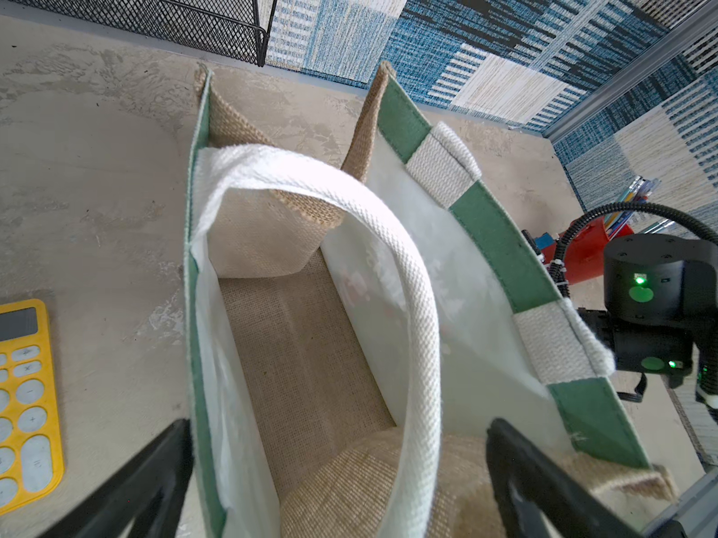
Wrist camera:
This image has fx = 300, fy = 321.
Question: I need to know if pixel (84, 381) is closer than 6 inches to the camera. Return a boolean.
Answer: False

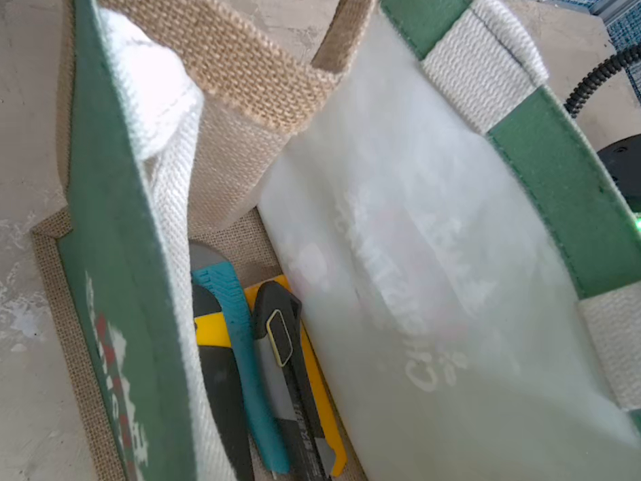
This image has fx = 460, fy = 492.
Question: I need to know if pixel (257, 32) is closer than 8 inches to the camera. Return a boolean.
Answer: True

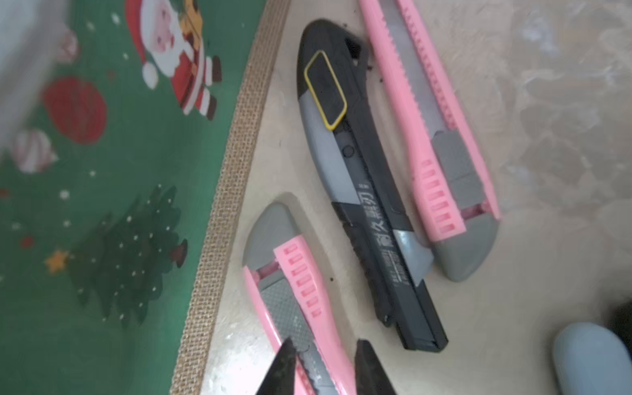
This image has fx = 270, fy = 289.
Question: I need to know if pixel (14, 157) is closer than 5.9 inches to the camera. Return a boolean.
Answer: True

